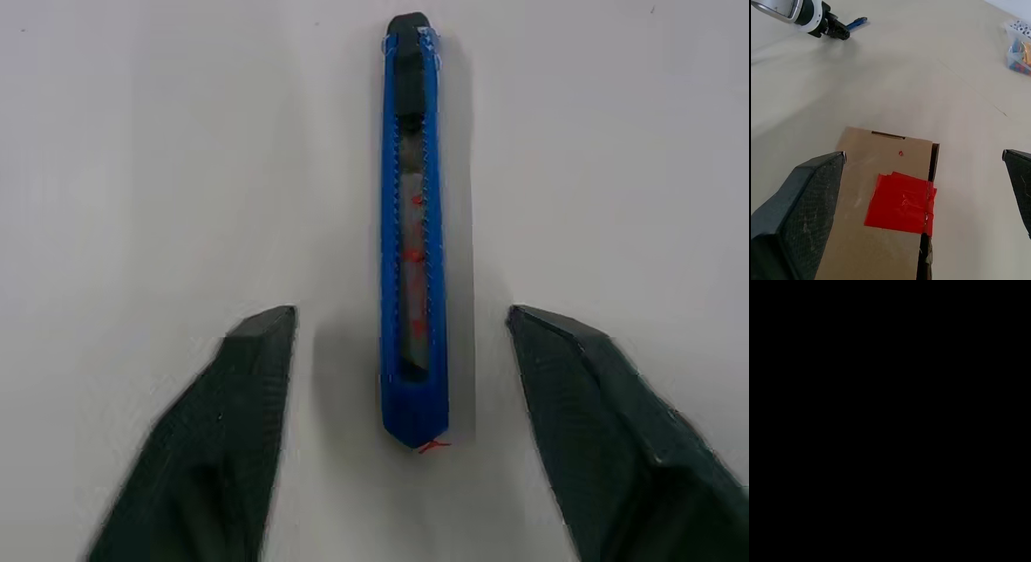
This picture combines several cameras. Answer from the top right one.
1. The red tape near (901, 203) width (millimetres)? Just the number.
50
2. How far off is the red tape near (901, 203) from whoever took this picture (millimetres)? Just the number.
184
